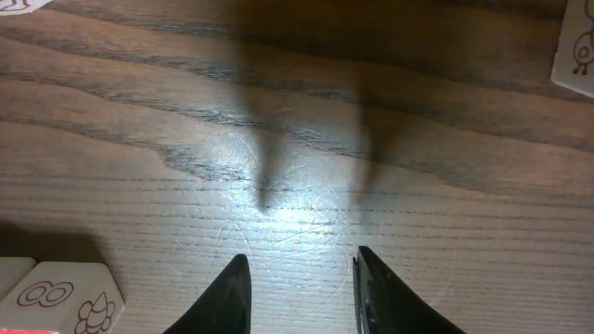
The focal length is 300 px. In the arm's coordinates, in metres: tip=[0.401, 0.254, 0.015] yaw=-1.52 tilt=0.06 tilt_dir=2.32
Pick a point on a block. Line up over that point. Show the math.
Block: at (19, 263)
Where the gripper would land: (297, 231)
Offset right in the image: about -0.117 m
Offset up in the image: about -0.020 m
Image right, in the arm's axes = (cos(yaw), sin(yaw)) = (cos(-1.52), sin(-1.52)) = (0.051, -0.999)
Image up, in the arm's axes = (-sin(yaw), cos(yaw)) = (0.999, 0.051)
Move = offset right * image right + offset up * image up = -0.117 * (0.051, -0.999) + (-0.020) * (0.999, 0.051) = (-0.026, 0.116) m
New position = tip + move = (0.401, 0.254) + (-0.026, 0.116) = (0.375, 0.370) m
Length of the move = sqrt((-0.026)^2 + 0.116^2) = 0.119 m
Lined up to begin with (within 0.02 m)? 0.119 >= 0.02, so no
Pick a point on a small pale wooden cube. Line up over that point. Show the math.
Small pale wooden cube: at (65, 300)
Where the gripper would land: (297, 231)
Offset right in the image: about -0.090 m
Offset up in the image: about -0.026 m
Image right, in the arm's axes = (cos(yaw), sin(yaw)) = (cos(-1.52), sin(-1.52)) = (0.051, -0.999)
Image up, in the arm's axes = (-sin(yaw), cos(yaw)) = (0.999, 0.051)
Move = offset right * image right + offset up * image up = -0.090 * (0.051, -0.999) + (-0.026) * (0.999, 0.051) = (-0.031, 0.089) m
New position = tip + move = (0.401, 0.254) + (-0.031, 0.089) = (0.370, 0.343) m
Length of the move = sqrt((-0.031)^2 + 0.089^2) = 0.094 m
Lined up to begin with (within 0.02 m)? 0.094 >= 0.02, so no
